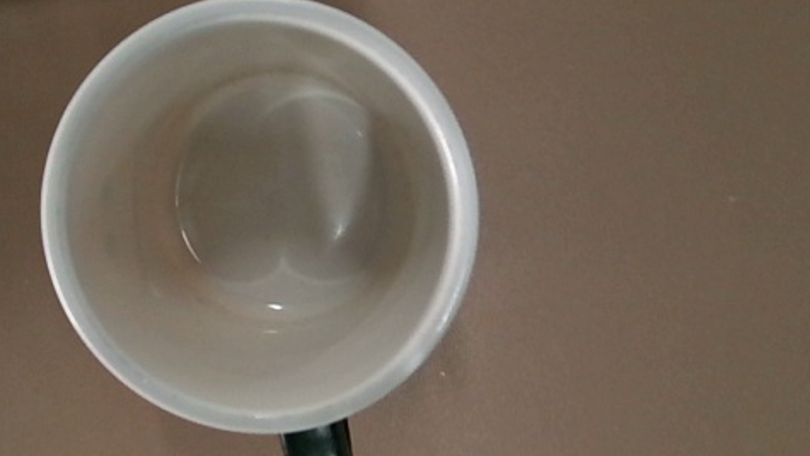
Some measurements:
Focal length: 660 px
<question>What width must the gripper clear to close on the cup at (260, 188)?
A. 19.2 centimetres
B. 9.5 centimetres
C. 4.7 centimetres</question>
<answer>B</answer>
